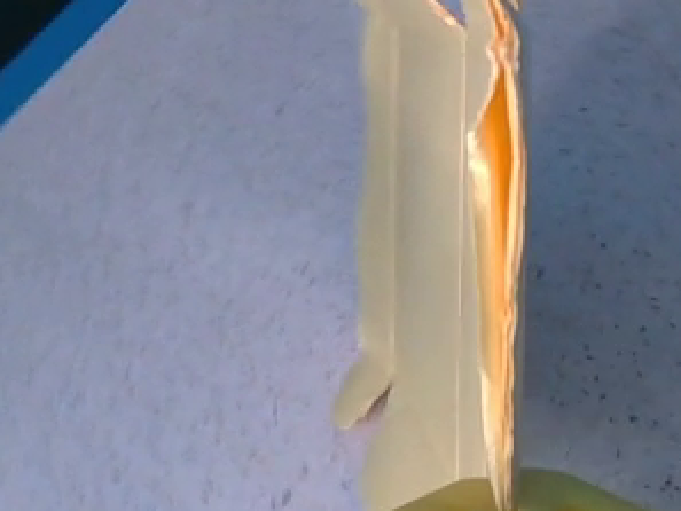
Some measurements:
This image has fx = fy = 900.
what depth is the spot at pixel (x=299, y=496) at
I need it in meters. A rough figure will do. It's roughly 0.39 meters from the lens.
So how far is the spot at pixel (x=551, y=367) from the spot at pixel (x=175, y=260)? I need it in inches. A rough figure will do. Roughly 9 inches.
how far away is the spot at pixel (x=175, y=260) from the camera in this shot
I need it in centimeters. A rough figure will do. I'd estimate 50 centimeters.
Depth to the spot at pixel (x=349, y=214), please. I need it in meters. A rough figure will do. Close to 0.46 meters.
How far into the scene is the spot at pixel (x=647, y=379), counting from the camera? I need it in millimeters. 336 millimeters, roughly.
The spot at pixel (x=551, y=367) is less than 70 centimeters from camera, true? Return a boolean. true
